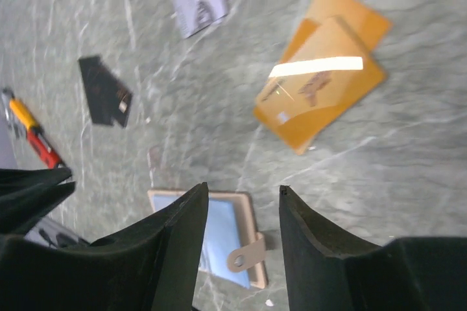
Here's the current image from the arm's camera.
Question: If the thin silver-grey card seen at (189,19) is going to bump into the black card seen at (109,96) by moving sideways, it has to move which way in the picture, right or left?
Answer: left

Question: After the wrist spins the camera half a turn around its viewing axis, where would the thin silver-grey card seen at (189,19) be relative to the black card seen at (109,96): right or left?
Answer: left

